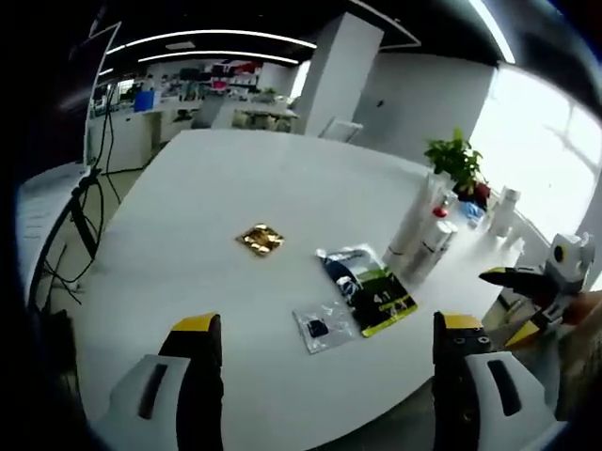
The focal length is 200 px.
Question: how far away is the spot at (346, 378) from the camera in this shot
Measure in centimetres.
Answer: roughly 17.8 centimetres

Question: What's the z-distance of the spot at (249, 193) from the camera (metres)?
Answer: roughly 0.423 metres

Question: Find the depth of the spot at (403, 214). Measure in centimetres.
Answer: roughly 55.5 centimetres

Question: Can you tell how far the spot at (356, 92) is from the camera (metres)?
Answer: roughly 2.328 metres

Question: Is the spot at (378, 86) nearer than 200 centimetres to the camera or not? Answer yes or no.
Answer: no

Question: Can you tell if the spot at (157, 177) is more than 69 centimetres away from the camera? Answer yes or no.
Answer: no

